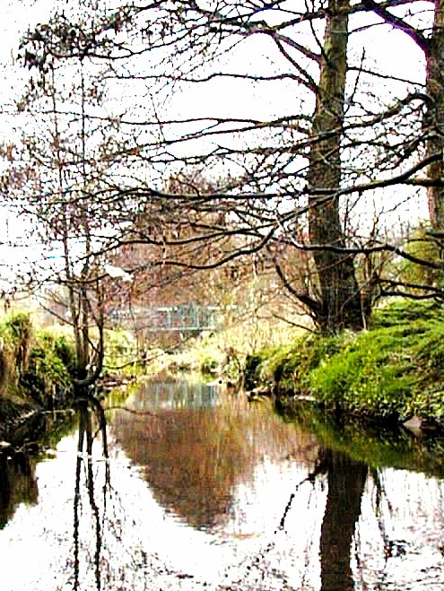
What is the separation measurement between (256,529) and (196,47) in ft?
10.8

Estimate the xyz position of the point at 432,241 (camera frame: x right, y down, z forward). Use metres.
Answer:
(2.79, -0.71, 11.16)

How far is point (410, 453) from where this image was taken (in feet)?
28.7

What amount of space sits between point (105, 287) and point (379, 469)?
22.3ft

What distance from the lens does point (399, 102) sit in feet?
20.0

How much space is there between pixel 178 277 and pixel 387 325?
24.7 feet

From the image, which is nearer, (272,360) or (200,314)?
(272,360)

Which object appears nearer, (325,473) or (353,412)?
(325,473)

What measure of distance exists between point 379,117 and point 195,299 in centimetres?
1470

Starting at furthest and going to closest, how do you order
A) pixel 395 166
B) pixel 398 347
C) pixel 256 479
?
pixel 398 347
pixel 256 479
pixel 395 166

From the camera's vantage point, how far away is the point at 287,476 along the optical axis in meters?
7.66

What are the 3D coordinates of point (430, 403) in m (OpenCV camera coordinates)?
(2.60, 1.35, 10.38)

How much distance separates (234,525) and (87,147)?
3559 millimetres

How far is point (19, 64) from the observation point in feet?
18.1

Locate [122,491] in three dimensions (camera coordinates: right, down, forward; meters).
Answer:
(-0.85, 1.67, 6.97)

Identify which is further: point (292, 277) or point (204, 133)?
point (292, 277)

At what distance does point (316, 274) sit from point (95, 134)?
9014 mm

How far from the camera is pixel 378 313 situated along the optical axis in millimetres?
15029

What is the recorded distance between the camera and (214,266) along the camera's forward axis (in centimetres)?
700

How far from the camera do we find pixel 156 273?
8581 millimetres

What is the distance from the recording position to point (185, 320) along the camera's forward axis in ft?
93.7

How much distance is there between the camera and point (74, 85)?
627 cm

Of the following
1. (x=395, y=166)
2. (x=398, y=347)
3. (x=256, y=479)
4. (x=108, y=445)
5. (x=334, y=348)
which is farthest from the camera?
(x=334, y=348)
